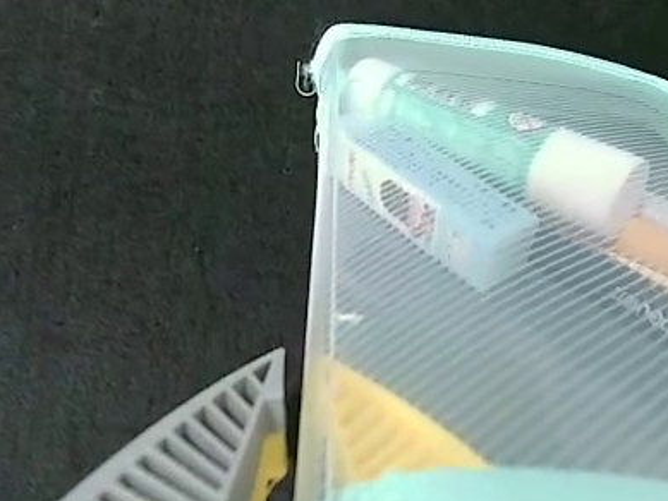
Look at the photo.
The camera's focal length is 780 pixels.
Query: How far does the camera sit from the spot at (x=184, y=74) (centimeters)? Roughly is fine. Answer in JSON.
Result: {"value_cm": 24}
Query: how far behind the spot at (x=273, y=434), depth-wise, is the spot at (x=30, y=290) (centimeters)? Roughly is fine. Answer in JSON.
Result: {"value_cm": 14}
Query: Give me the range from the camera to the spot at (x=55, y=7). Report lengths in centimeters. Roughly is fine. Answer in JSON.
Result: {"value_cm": 24}
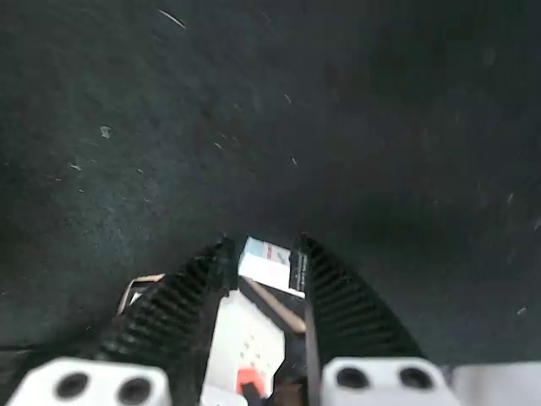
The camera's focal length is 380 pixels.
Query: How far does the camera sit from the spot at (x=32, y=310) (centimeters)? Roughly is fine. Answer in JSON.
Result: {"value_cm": 25}
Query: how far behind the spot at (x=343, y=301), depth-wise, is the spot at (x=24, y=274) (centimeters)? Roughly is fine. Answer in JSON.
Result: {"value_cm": 14}
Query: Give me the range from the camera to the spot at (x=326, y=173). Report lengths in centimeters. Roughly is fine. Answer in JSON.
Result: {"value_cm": 19}
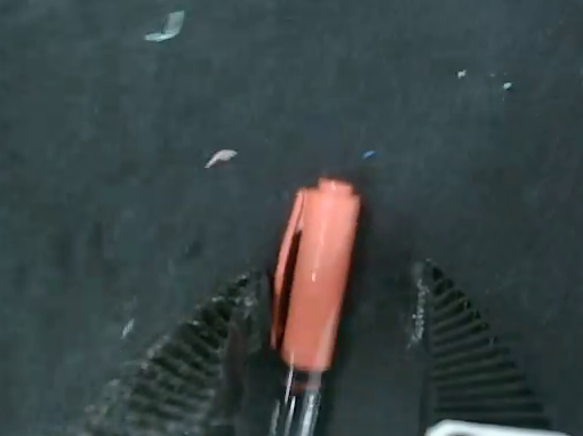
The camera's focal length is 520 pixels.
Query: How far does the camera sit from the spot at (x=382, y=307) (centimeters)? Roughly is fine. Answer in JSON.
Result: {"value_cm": 13}
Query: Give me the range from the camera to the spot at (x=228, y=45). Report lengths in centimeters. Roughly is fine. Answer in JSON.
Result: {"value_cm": 12}
